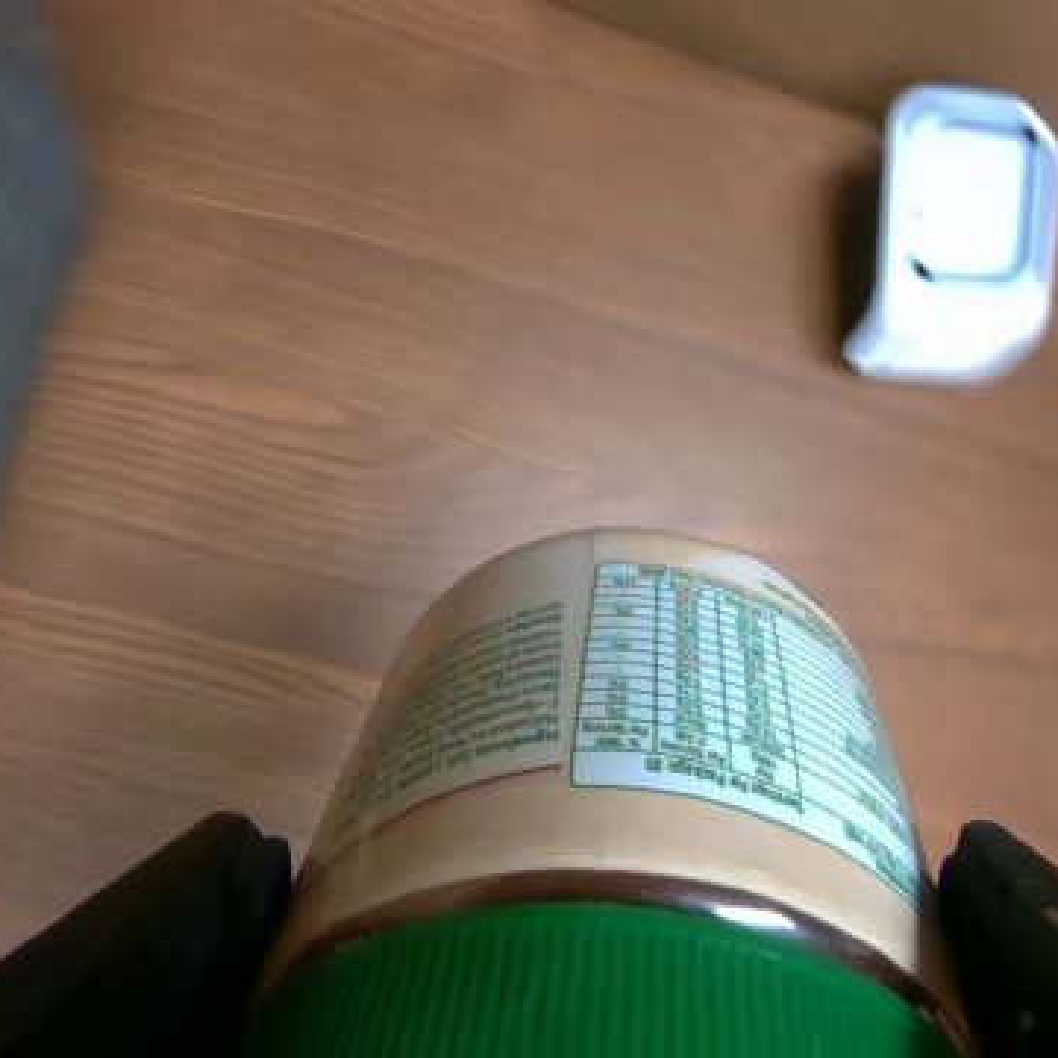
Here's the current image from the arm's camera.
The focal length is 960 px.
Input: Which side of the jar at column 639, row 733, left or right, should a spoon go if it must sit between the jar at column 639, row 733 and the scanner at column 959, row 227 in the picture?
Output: Right
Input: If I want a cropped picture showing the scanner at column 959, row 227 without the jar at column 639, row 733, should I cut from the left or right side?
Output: Left
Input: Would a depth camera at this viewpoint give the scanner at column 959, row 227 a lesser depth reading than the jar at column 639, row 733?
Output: No
